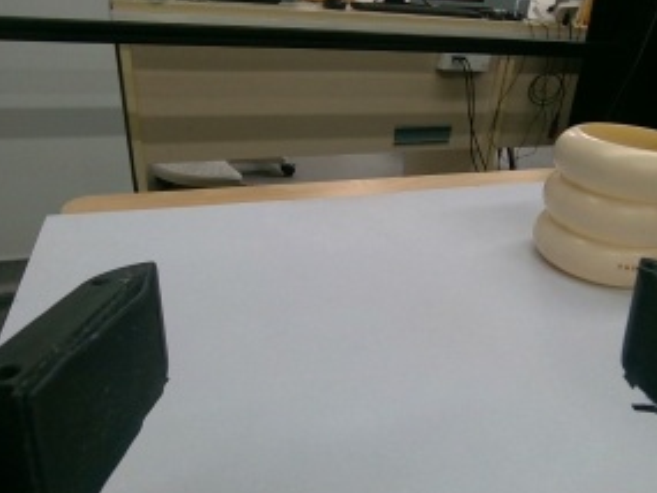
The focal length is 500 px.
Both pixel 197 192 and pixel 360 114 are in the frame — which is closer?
pixel 197 192

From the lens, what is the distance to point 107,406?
0.07 m

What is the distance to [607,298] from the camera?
1.118ft

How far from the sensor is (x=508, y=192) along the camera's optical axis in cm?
51.9

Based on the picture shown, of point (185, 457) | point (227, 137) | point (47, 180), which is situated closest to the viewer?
point (185, 457)

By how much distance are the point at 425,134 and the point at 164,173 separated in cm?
97.8

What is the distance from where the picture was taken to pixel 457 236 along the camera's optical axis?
1.368ft

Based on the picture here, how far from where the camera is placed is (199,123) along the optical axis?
1.42 m

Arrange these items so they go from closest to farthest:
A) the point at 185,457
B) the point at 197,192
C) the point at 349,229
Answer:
1. the point at 185,457
2. the point at 349,229
3. the point at 197,192

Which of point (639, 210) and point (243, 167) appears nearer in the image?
point (639, 210)

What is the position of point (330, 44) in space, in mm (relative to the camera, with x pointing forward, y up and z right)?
(1110, 447, 6)

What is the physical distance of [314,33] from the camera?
3.578 ft

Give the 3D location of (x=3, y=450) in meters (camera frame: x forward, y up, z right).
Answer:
(0.057, -0.023, -0.037)

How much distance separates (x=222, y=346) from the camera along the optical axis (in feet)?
0.90

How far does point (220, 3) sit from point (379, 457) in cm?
134.5

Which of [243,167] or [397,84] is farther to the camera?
[243,167]

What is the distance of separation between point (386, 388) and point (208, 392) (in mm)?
88

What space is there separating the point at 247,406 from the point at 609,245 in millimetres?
265

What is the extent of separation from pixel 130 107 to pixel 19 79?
0.817ft

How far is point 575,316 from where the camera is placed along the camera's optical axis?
1.042 ft

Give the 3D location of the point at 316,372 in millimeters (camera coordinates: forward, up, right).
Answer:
(261, -66, -6)

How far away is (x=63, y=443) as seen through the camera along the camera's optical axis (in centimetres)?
6.2

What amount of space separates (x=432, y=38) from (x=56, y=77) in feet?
2.98
